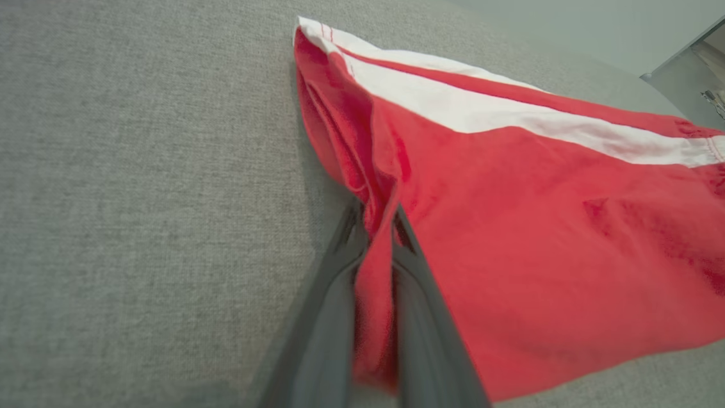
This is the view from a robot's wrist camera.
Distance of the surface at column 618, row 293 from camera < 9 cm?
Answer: No.
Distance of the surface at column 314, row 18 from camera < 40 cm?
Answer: Yes.
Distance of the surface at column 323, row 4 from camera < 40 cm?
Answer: Yes.
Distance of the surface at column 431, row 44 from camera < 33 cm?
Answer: Yes.
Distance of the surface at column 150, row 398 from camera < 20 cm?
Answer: Yes.
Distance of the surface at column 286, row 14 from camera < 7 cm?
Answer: No.
